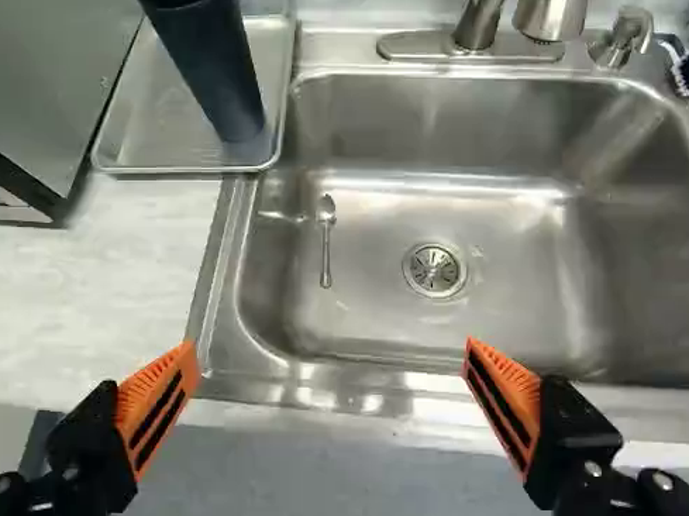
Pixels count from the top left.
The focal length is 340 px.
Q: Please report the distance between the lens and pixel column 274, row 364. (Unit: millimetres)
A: 337 mm
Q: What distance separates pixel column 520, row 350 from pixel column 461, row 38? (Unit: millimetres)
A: 454 mm
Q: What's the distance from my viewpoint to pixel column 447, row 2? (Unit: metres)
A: 0.522 m
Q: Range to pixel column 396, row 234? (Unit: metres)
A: 0.613 m
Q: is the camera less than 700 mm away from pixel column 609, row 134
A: yes
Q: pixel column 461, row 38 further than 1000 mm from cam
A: no
